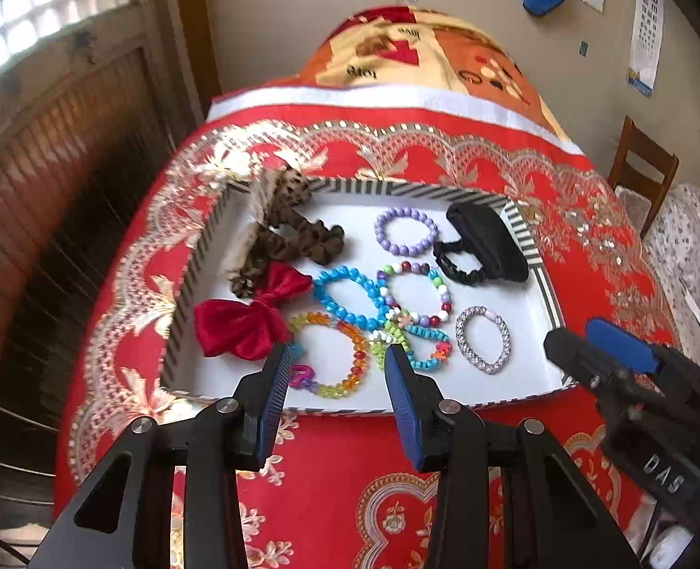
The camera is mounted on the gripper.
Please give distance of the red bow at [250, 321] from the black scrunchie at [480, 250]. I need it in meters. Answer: 0.217 m
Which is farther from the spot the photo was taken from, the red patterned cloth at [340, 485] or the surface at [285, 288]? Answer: the surface at [285, 288]
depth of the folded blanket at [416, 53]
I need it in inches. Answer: 16.1 in
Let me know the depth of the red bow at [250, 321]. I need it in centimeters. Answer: 21.0 cm
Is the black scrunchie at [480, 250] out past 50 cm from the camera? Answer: no
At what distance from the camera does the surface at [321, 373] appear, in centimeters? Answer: 21.7 cm
